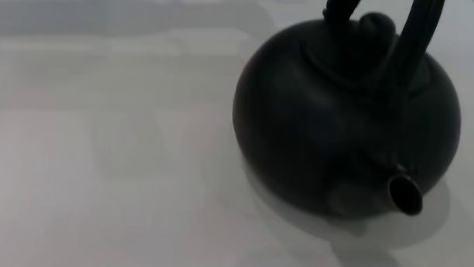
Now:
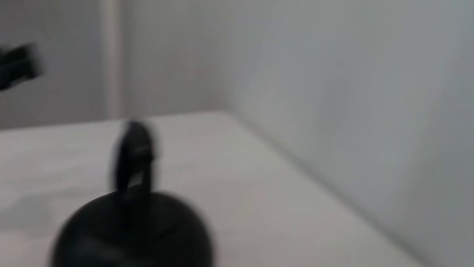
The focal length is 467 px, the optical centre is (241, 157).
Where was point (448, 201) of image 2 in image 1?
out of view
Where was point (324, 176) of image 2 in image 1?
out of view
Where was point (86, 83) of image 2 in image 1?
out of view
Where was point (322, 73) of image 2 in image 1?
out of view
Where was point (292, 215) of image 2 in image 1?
out of view
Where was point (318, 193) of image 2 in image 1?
out of view
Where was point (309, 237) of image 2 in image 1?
out of view
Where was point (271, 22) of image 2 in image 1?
out of view
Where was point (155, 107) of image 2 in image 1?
out of view
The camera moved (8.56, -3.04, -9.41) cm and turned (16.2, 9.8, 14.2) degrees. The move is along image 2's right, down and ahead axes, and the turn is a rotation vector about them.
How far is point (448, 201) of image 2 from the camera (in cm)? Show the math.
Same point in image 1: out of view, so can't triangulate
Depth ≈ 43.4 cm
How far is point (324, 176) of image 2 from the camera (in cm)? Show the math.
Same point in image 1: out of view, so can't triangulate
Depth ≈ 59.5 cm
